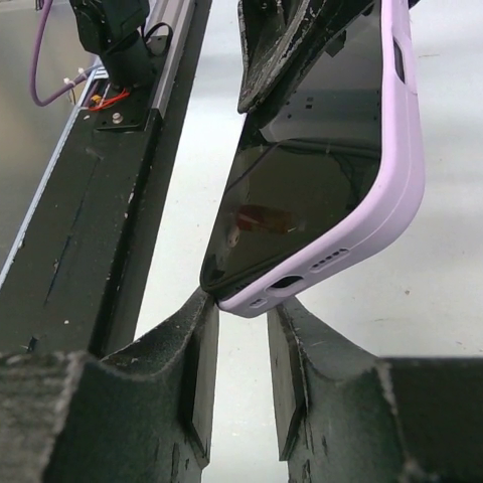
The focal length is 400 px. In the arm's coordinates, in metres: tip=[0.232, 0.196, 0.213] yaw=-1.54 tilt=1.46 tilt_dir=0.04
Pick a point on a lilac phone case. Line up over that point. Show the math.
Lilac phone case: at (386, 211)
Spot straight below the gripper: (243, 288)
Offset right in the picture ~ 0.041 m
Offset up in the picture ~ -0.014 m (measured parallel to the ground, though from here the point appears above the landing spot)
Picture right, in the arm's axes = (cos(yaw), sin(yaw)) = (cos(-1.54), sin(-1.54)) = (0.031, -1.000)
Picture up, in the arm's axes = (-sin(yaw), cos(yaw)) = (1.000, 0.031)
Move = offset right * picture right + offset up * picture up = 0.041 * (0.031, -1.000) + (-0.014) * (1.000, 0.031) = (-0.013, -0.041) m
Goal = tip + move = (0.232, 0.196) + (-0.013, -0.041) = (0.219, 0.155) m
Length of the move = sqrt((-0.013)**2 + (-0.041)**2) = 0.043 m
Lined up already (within 0.02 m)? 0.043 >= 0.02, so no
